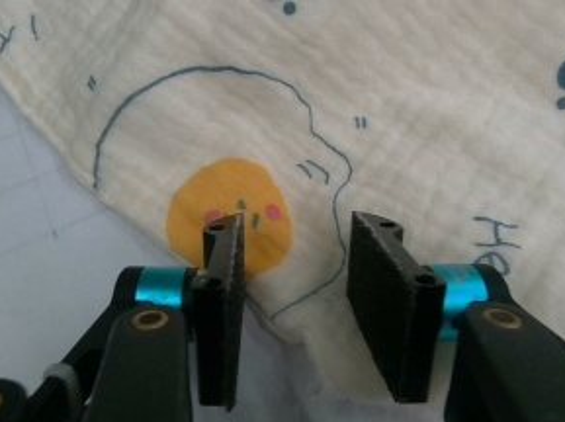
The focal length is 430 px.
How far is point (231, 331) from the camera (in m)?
0.074
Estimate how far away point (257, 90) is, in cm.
11.8
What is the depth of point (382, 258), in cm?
7.8
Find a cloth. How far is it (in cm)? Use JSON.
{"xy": [462, 118], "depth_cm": 10.8}
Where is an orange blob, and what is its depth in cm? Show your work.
Pixel: (231, 188)
Endpoints: (171, 202), (292, 228)
Size in pixels = √((292 − 171)² + (228 − 202)²) = 124 px
Actual size ≈ 3.1 cm
Distance = focal length × actual size / size in pixels = 430 × 3.1 / 124 = 10.8 cm
